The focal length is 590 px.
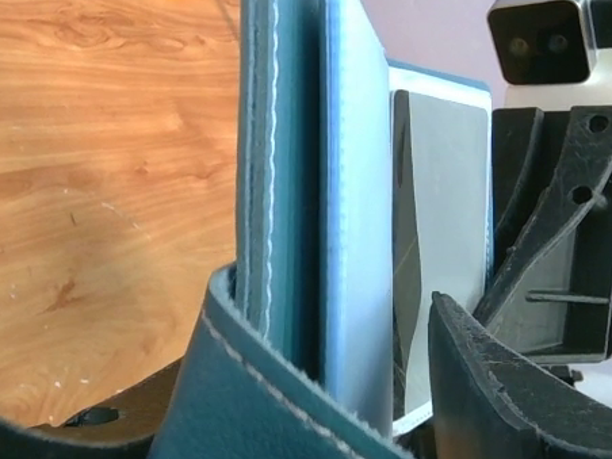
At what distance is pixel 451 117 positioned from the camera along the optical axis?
0.162m

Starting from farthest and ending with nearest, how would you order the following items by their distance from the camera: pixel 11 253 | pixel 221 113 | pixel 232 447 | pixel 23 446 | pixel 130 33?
pixel 221 113, pixel 130 33, pixel 11 253, pixel 232 447, pixel 23 446

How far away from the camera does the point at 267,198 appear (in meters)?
0.085

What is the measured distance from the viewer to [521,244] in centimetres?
20.0

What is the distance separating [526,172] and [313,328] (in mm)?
164

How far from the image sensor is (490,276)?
0.636 feet

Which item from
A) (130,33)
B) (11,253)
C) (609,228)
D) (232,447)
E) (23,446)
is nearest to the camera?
(23,446)

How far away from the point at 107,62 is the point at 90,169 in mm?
94

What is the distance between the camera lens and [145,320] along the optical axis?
34.2cm

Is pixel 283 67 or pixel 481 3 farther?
pixel 481 3

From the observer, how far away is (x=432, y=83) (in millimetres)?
154

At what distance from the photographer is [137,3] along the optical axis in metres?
0.467

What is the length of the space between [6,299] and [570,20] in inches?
10.96

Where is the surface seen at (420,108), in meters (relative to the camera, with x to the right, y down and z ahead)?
(0.030, -0.031, 0.150)

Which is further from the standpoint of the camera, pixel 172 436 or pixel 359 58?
pixel 359 58

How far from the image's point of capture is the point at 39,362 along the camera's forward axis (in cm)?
28.2

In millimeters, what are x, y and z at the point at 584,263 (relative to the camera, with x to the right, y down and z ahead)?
(110, 13, 221)

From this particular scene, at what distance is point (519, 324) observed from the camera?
0.197 m

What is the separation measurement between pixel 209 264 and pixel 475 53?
48.0 cm

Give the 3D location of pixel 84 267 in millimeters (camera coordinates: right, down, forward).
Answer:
(-117, 20, 324)

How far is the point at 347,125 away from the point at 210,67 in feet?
1.452

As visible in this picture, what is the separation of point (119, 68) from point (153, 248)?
0.447ft

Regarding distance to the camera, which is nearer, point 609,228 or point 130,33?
point 609,228
